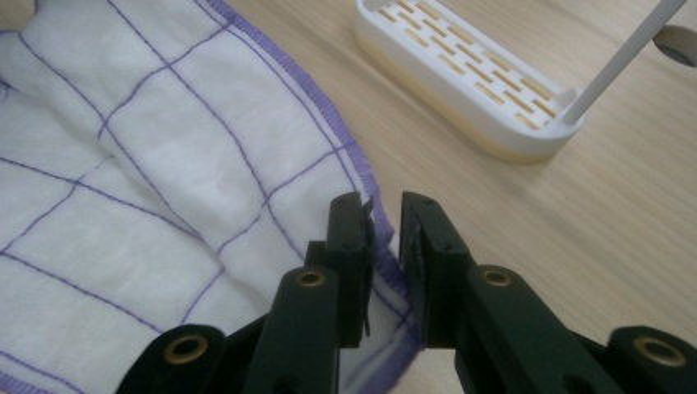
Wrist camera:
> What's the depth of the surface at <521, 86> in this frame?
22.5 centimeters.
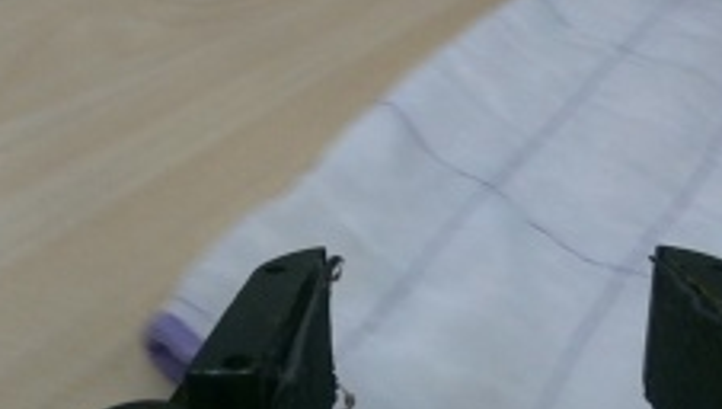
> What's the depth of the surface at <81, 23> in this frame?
24.7 centimeters.
